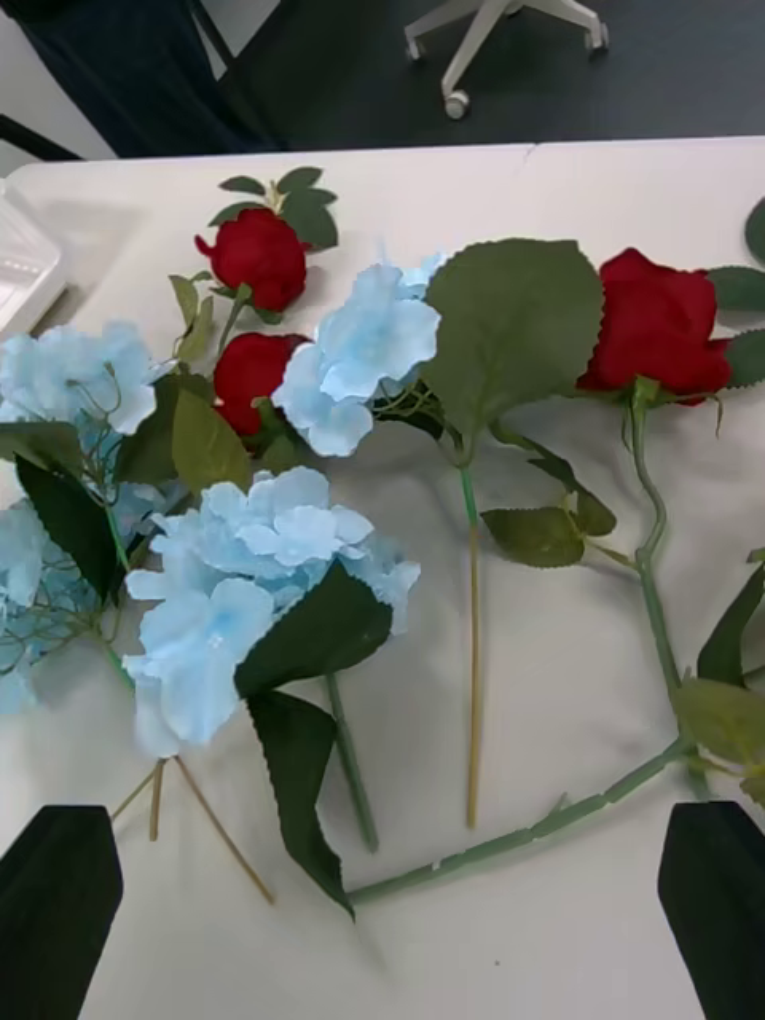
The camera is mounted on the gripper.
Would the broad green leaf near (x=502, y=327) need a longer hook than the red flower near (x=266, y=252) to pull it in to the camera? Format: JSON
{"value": "no"}

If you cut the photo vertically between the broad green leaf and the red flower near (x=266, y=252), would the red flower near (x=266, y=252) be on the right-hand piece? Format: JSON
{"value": "no"}

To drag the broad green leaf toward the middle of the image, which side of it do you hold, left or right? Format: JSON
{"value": "left"}

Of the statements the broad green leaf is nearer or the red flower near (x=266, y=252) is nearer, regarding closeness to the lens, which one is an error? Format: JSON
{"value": "the red flower is nearer"}

